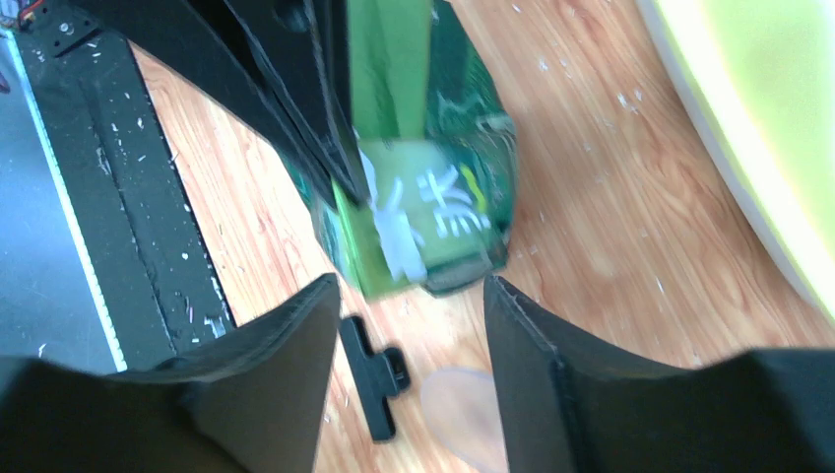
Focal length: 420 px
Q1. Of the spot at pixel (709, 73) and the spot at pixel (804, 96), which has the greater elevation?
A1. The spot at pixel (804, 96) is higher.

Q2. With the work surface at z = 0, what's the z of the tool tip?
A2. The tips are 18.2 centimeters up.

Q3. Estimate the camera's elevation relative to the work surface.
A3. The camera is at 32.7 centimeters.

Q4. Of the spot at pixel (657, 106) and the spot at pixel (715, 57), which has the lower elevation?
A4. It's the spot at pixel (657, 106).

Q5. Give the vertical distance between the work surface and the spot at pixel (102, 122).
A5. Its height is 0.0 centimeters.

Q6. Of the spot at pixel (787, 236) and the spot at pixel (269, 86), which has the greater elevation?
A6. The spot at pixel (269, 86) is higher.

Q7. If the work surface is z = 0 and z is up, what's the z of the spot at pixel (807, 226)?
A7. Its height is 8.9 centimeters.

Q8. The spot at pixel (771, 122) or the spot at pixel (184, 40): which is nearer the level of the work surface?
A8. It's the spot at pixel (771, 122).

